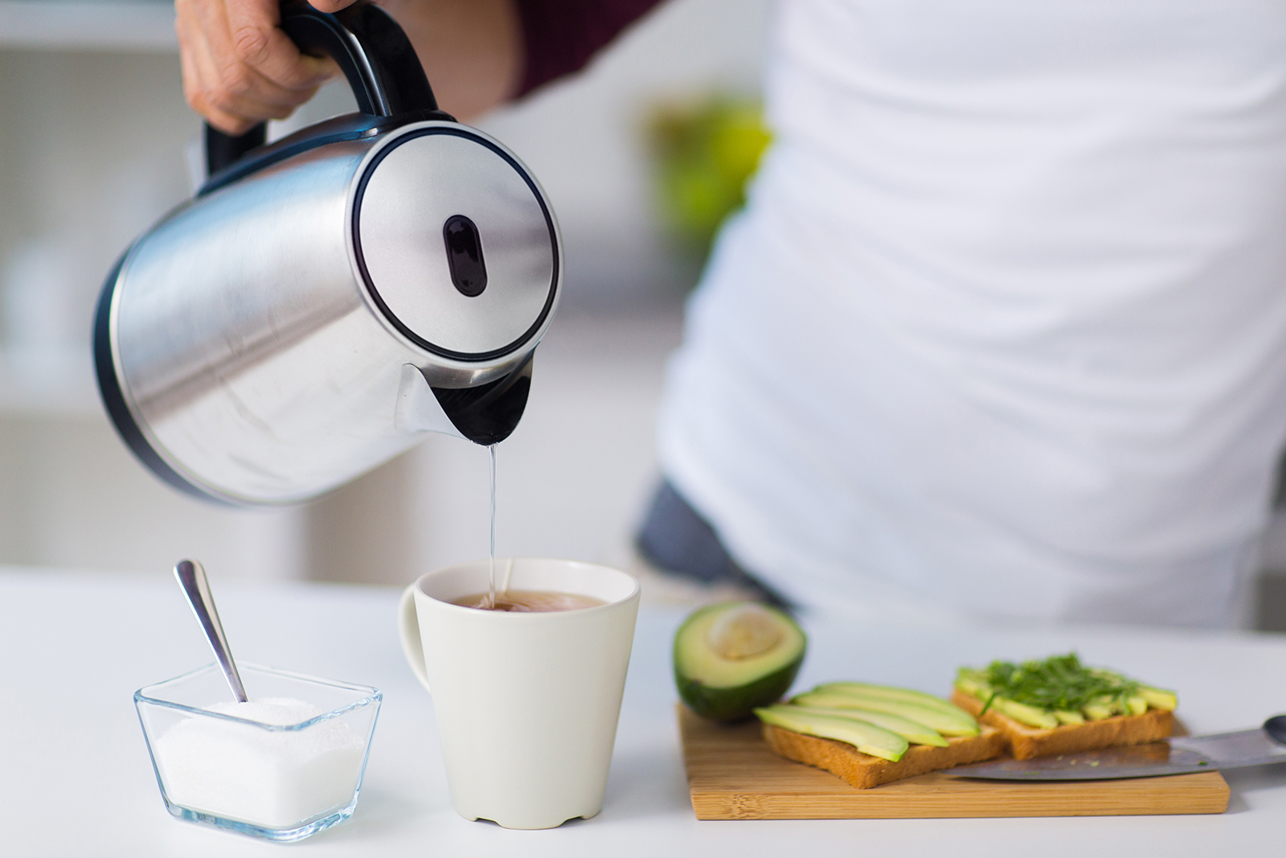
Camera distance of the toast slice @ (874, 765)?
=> Approx. 729 millimeters.
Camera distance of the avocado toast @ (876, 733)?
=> Approx. 741 millimeters.
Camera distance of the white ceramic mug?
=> Approx. 694 millimeters.
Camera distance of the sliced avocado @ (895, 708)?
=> Approx. 783 millimeters.
